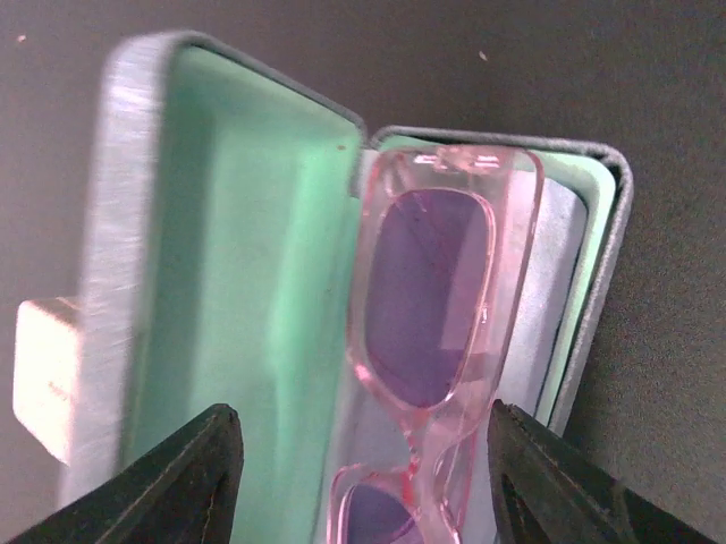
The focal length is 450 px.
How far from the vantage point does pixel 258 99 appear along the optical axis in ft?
0.288

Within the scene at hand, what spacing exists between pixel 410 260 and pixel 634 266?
0.170ft

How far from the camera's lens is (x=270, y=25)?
6.40 inches

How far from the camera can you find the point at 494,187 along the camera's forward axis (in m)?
0.091

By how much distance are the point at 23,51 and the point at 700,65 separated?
0.368m

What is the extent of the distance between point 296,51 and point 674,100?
117 millimetres

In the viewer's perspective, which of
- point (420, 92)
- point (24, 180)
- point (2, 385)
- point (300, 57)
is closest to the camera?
point (420, 92)

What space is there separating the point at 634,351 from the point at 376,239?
0.215 feet

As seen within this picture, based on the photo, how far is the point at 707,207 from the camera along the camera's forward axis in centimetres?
9.4

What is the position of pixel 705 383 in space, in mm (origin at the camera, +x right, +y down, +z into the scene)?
(74, 23, 95)

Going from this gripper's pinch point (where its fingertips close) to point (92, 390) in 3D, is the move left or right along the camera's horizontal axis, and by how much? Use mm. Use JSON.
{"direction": "left", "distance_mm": 49}

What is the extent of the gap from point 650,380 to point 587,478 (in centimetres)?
5.2

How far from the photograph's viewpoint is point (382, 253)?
0.107 m

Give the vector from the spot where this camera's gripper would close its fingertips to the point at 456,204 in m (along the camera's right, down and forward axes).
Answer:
(0.019, -0.048, 0.001)

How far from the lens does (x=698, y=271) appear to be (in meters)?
0.095

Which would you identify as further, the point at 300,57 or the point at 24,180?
the point at 24,180

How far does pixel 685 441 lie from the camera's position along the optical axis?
0.097 m

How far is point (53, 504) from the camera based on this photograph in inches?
11.39

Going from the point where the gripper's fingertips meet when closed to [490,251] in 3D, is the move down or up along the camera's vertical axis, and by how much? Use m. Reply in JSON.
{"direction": "up", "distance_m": 0.038}

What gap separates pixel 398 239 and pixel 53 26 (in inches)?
11.23

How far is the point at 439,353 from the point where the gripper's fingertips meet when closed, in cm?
2.3

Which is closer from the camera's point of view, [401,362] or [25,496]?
[401,362]

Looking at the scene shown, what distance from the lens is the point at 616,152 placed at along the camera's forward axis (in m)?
0.100

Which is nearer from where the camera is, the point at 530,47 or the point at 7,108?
the point at 530,47

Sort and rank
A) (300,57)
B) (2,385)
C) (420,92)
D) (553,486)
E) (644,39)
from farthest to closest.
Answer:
1. (2,385)
2. (300,57)
3. (420,92)
4. (644,39)
5. (553,486)

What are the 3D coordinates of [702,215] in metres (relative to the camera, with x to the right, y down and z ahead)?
(0.072, -0.013, 0.094)

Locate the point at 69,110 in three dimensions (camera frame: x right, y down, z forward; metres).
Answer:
(-0.171, -0.096, 0.255)
